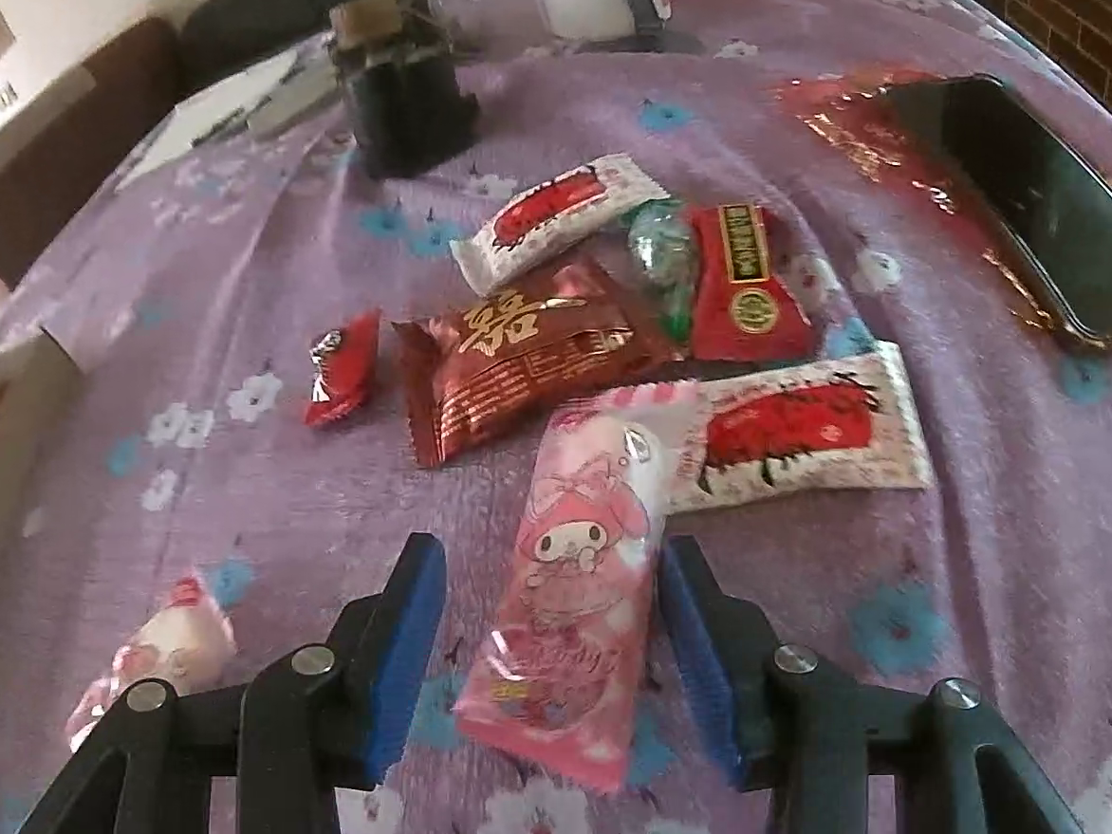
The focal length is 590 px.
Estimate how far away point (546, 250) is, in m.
0.196
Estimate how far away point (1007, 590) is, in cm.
10.0
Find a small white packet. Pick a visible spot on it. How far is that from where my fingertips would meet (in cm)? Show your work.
Where the fingertips would meet: pixel (549, 558), depth ≈ 12.9 cm
Small white packet: pixel (568, 208), depth ≈ 19.5 cm
Forward = object depth − fingertip depth = 19.5 − 12.9 = 6.6 cm
Right of the fingertips ≈ 0.7 cm
Down from the fingertips ≈ -10.2 cm
Distance = √(forward² + right² + down²) = √(6.6² + 0.7² + (-10.2)²) = 12.2 cm
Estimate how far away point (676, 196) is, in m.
0.198
